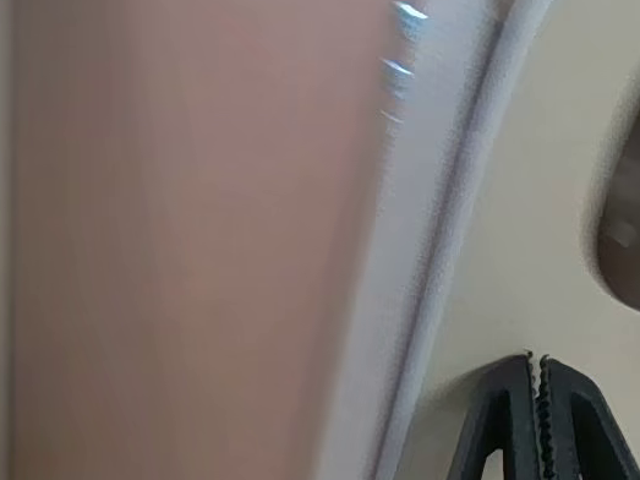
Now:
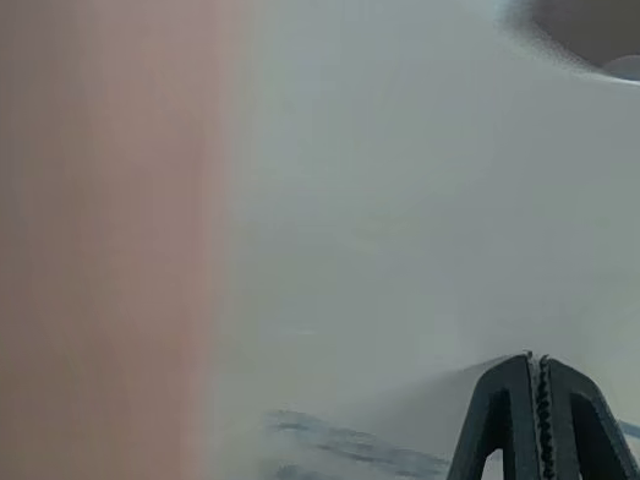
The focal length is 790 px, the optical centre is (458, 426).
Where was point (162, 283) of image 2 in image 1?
[205, 290]
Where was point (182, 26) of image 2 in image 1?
[219, 76]
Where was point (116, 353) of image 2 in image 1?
[167, 348]
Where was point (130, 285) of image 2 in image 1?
[178, 291]
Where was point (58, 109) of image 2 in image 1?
[113, 140]
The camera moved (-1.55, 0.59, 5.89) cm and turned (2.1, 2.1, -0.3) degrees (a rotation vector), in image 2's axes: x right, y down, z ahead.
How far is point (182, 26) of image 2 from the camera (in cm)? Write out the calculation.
In image 1: (219, 76)
Lens distortion: small
Corrected for the turn = (219, 76) rotated by (-2.1, -2.1, 0.3) degrees = (193, 105)
Parallax in y = 105 - 26 = 79 px
Pixels from centre = 105 - 426 = -321 px
Depth = (focal length * move down - pixels from centre * move ahead) / parallax = (790 * 0.59 - (-321) * 5.89) / 79 = (466.1 - (-1890.69)) / 79 = 2356.79 / 79 = 29.8 cm
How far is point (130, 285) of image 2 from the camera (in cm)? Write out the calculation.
In image 1: (178, 291)
Lens distortion: small
Corrected for the turn = (178, 291) rotated by (-2.1, -2.1, 0.3) degrees = (147, 317)
Parallax in y = 317 - 285 = 32 px
Pixels from centre = 317 - 426 = -109 px
Depth = (focal length * move down - pixels from centre * move ahead) / parallax = (790 * 0.59 - (-109) * 5.89) / 32 = (466.1 - (-642.01)) / 32 = 1108.11 / 32 = 34.6 cm
